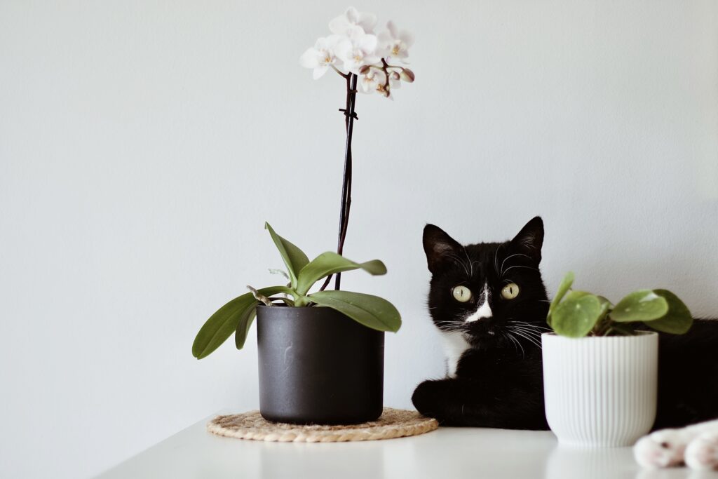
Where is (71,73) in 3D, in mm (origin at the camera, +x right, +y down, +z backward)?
(-572, -330, -1351)

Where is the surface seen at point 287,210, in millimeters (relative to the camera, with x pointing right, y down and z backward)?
(-138, -56, -1312)

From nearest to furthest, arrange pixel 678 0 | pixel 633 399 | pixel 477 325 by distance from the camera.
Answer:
pixel 633 399 → pixel 477 325 → pixel 678 0

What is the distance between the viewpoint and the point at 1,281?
133 cm

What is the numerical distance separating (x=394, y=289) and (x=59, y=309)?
65cm

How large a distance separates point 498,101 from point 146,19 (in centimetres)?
71

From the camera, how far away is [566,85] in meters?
1.27

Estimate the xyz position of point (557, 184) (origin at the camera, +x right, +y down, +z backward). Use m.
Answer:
(0.37, -0.10, -1.26)

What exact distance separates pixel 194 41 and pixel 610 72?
2.63 feet

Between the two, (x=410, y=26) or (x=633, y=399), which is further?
(x=410, y=26)

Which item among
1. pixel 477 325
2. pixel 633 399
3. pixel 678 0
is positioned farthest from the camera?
pixel 678 0

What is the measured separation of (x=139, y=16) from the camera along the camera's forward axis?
135cm

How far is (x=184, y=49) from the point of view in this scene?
134 centimetres

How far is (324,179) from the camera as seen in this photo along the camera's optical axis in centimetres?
131

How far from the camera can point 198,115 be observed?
133cm

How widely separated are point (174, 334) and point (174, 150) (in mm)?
359

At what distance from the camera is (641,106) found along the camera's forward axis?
49.3 inches

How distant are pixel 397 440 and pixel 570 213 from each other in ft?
1.87

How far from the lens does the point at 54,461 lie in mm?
1315

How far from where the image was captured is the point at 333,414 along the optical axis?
0.98 metres

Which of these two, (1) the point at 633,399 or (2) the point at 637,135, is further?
(2) the point at 637,135

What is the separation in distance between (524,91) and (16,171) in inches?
39.5
